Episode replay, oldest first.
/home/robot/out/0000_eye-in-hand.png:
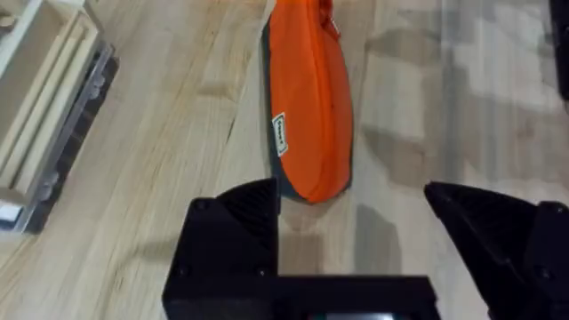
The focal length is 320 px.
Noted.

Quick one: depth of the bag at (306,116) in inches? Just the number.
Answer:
10.5
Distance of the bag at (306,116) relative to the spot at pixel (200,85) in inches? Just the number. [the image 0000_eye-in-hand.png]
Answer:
6.0
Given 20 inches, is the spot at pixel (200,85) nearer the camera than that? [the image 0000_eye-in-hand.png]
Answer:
Yes
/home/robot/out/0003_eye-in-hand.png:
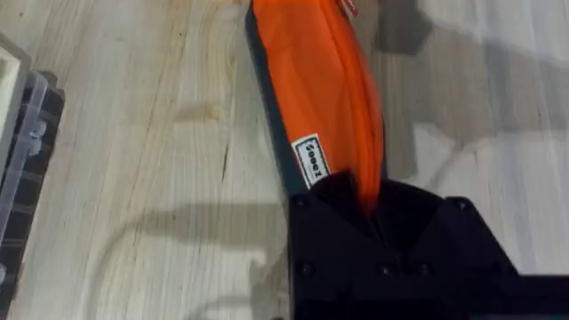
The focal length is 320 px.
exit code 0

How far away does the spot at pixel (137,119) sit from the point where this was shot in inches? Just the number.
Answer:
10.6
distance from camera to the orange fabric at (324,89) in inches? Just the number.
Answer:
7.9
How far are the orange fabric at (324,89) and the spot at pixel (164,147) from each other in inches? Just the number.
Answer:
5.6
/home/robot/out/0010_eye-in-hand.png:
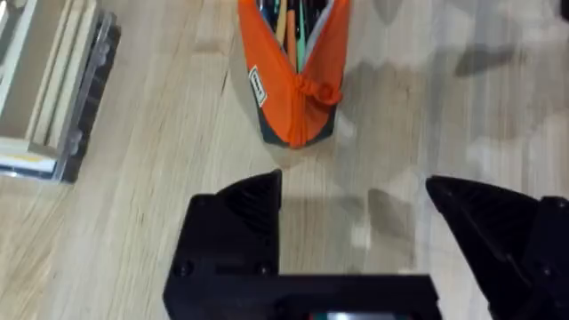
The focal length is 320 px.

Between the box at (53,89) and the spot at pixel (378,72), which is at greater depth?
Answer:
spot at pixel (378,72)
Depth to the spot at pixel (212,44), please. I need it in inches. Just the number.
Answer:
15.4
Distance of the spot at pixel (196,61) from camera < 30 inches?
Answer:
Yes
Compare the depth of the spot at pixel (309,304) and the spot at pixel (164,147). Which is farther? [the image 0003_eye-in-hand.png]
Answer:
spot at pixel (164,147)
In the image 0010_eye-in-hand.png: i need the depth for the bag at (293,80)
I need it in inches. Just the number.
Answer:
11.0
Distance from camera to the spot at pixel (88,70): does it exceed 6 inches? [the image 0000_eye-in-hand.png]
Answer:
Yes
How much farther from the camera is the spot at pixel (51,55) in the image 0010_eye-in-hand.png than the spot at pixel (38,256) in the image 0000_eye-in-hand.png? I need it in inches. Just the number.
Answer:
1.7
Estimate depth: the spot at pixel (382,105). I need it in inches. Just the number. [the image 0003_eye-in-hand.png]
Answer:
11.2
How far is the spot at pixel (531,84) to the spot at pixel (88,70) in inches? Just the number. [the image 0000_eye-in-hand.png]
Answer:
20.0
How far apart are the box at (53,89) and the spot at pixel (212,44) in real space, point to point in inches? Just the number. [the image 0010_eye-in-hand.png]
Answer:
6.9
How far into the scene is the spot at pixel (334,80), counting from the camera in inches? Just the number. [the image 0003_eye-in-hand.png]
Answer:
7.7
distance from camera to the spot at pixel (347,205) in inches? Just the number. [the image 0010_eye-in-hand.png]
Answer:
13.6
